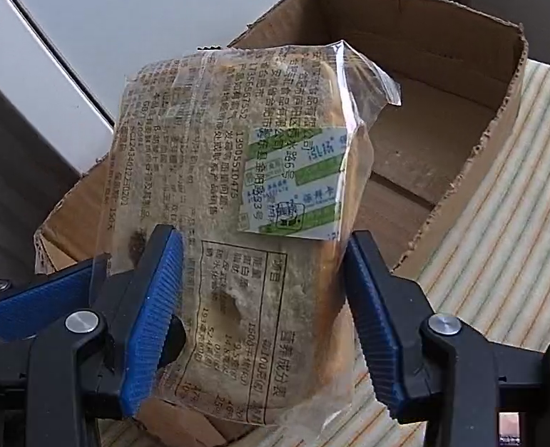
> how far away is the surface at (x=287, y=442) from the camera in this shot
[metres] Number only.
0.195
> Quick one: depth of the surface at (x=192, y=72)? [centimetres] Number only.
13.4
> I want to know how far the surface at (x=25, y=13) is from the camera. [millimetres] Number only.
200
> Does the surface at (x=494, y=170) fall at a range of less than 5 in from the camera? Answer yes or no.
no
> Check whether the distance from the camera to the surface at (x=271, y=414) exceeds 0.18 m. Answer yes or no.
no
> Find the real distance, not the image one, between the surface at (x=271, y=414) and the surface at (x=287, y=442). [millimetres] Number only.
101
